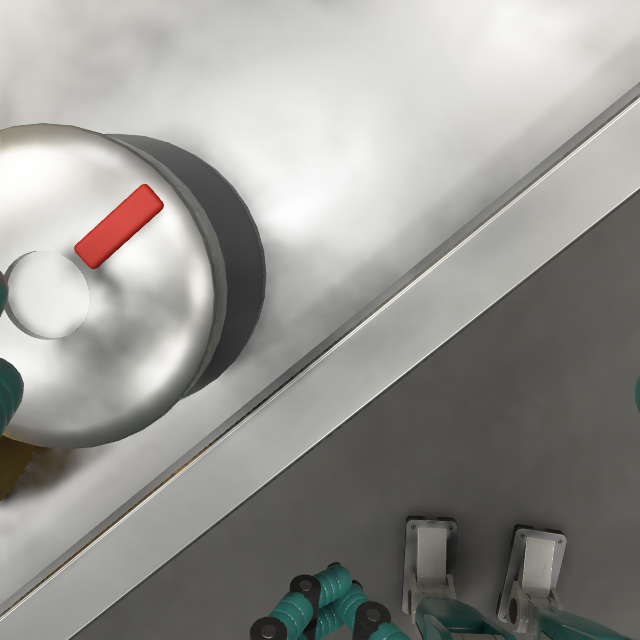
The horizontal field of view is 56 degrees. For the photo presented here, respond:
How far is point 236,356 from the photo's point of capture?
220 millimetres

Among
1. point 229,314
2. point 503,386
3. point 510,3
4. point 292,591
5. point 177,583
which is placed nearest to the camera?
point 229,314

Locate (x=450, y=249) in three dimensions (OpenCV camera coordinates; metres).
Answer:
(0.043, -0.023, 0.197)

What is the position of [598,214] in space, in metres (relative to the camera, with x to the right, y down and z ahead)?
(0.089, -0.034, 0.192)

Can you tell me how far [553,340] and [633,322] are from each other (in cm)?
14.4

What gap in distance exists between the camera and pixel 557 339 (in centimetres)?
108.7

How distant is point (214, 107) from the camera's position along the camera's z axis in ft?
0.708

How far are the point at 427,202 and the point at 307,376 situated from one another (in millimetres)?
77

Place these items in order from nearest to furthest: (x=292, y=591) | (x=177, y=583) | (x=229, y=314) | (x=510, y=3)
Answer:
(x=229, y=314)
(x=510, y=3)
(x=292, y=591)
(x=177, y=583)

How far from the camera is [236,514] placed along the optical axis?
116.8 centimetres

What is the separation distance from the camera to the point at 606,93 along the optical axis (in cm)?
21.0

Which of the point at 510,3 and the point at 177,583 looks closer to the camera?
the point at 510,3

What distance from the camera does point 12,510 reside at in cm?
24.5

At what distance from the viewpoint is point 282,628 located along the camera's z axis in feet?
0.920

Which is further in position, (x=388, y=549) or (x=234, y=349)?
(x=388, y=549)

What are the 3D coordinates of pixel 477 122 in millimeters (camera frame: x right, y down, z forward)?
(56, -70, 213)

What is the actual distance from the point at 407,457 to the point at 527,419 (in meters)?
0.234

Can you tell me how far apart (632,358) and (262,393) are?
1.046 m

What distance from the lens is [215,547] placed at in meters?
1.181

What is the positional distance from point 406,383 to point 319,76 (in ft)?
3.070

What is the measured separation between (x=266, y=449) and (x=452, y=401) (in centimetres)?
94.8

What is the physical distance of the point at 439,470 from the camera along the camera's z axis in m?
1.136

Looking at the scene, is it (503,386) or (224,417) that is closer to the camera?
(224,417)
